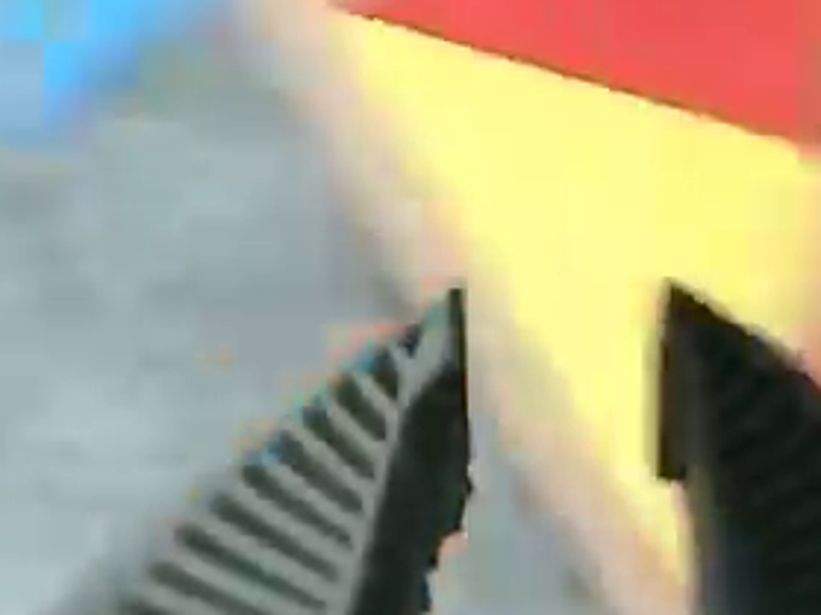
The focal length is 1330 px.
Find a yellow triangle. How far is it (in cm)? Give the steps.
Position in the image: (581, 195)
Endpoints: (503, 299), (743, 133)
Size in the image = sqrt((743 - 503)^2 + (299 - 133)^2) = 292 px
Real size: about 3.9 cm
Distance = focal length * real size / size in the image = 1330 * 3.9 / 292 = 17.8 cm
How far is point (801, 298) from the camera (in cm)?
18.0
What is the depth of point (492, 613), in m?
0.200
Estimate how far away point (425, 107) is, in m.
0.177
